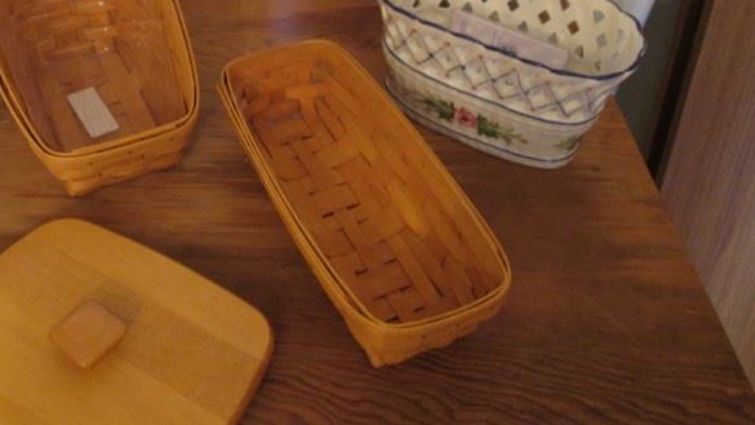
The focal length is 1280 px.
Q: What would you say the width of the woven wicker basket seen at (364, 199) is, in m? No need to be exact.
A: 0.14 m
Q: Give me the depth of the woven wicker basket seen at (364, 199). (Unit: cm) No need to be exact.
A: 116 cm
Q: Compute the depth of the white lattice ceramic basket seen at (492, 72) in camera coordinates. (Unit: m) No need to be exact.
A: 1.13 m
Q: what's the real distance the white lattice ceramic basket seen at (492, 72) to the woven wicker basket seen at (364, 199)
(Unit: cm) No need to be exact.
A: 16 cm
